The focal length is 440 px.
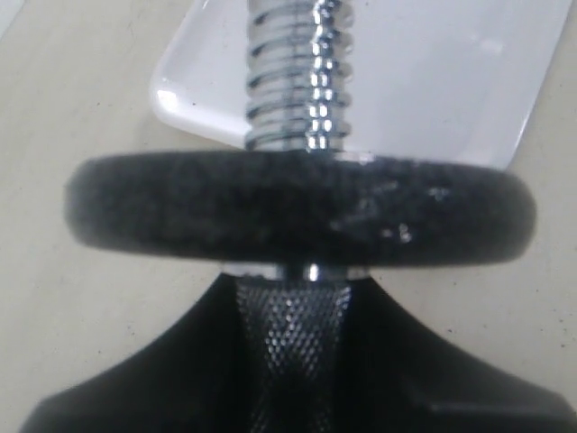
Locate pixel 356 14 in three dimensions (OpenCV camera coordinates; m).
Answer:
(0.037, -0.096, 0.237)

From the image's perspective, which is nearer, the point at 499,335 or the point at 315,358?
the point at 315,358

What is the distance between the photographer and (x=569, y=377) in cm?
14.5

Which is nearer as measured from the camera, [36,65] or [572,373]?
[572,373]

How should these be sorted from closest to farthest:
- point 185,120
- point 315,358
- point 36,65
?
point 315,358, point 185,120, point 36,65

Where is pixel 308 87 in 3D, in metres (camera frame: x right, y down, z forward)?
(0.005, -0.022, 0.092)

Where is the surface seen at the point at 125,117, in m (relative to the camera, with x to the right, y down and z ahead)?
(-0.101, -0.050, 0.281)

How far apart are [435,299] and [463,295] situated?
10 mm

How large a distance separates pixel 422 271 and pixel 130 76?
0.224m

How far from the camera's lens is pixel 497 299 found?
0.162 m

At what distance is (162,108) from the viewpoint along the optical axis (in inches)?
10.47

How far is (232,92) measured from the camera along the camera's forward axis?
25.1cm

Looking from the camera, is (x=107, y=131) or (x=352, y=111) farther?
(x=107, y=131)

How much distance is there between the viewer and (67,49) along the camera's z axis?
0.339m

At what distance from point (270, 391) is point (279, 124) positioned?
0.178ft

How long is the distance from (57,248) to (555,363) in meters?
0.252

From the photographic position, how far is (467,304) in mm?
165

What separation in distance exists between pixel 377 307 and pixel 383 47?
16.6 centimetres

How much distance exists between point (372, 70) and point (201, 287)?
13.4 centimetres

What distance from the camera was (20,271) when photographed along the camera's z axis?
0.267 meters

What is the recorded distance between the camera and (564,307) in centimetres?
15.3

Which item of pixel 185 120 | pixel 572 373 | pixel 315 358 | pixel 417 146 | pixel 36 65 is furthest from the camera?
pixel 36 65

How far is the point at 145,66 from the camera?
0.955ft
